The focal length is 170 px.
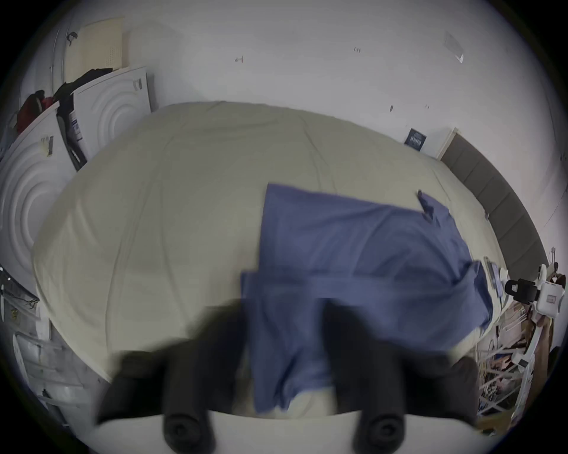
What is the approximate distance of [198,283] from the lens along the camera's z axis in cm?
19.6

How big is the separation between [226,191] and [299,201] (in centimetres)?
13.8

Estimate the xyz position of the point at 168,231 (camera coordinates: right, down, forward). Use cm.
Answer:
(-18.6, 0.7, 23.0)

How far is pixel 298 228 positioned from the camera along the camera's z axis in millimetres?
269

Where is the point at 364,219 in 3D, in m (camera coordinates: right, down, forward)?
(0.149, -0.016, 0.291)

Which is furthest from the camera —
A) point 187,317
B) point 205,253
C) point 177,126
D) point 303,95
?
point 303,95

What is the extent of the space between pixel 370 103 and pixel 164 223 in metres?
1.201

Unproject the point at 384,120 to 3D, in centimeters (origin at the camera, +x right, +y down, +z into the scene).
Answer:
(67.3, -72.1, 84.8)

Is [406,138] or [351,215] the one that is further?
[406,138]

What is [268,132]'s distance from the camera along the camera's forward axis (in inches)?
18.81

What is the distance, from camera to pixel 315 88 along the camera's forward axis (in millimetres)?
751

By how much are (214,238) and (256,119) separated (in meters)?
0.536

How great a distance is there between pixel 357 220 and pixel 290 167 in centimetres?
19.4

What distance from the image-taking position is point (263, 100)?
2.690 feet

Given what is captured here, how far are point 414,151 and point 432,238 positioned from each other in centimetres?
88.9

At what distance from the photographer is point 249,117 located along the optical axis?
559 mm

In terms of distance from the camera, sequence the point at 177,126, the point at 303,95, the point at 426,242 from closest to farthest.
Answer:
the point at 426,242, the point at 177,126, the point at 303,95

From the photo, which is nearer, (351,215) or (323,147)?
(351,215)

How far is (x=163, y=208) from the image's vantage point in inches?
10.01

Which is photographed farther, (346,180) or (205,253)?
(346,180)

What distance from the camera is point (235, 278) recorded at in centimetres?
21.1

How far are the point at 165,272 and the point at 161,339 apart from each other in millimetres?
93

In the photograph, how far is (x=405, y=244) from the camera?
0.268 metres
